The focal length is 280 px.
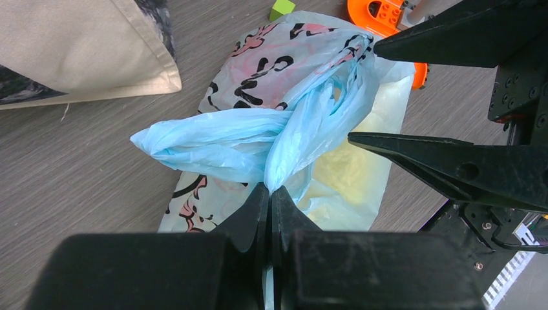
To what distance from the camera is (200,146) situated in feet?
0.486

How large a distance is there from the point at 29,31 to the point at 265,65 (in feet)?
0.507

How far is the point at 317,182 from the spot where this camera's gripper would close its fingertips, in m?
0.121

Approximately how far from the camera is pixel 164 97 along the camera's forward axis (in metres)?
0.339

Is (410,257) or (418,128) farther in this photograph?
(418,128)

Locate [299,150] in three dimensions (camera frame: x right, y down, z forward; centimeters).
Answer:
(1.4, -0.3, 14.9)

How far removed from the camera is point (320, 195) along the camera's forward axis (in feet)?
0.857

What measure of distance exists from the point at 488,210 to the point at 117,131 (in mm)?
488

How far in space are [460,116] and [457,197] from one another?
31.6 cm

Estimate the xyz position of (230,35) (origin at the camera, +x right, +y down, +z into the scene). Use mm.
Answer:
(-59, -161, 374)

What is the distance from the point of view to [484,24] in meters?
0.144

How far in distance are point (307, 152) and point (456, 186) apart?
8.7 centimetres

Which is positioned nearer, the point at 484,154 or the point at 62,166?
the point at 484,154

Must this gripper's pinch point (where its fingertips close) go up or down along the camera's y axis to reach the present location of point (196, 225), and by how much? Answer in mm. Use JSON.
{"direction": "down", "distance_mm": 52}

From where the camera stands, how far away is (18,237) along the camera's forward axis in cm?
28.0

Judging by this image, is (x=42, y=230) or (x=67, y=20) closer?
(x=67, y=20)

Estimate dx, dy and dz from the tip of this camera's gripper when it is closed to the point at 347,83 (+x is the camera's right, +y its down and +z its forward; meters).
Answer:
(0.051, -0.065, 0.030)

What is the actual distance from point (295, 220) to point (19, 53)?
213mm

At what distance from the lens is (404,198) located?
37.1 cm

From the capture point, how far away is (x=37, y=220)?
0.939ft

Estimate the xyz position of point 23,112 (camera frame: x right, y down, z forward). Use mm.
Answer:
(-277, -48, 305)

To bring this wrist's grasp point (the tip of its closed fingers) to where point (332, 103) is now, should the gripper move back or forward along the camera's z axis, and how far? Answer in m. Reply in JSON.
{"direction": "forward", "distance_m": 0.022}

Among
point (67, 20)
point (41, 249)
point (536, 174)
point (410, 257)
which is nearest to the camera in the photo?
point (410, 257)

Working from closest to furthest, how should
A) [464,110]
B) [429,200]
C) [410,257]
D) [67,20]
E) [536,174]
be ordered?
1. [410,257]
2. [536,174]
3. [67,20]
4. [429,200]
5. [464,110]

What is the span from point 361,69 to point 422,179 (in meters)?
0.083

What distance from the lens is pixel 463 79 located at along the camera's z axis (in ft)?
1.423

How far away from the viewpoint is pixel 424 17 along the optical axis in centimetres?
38.8
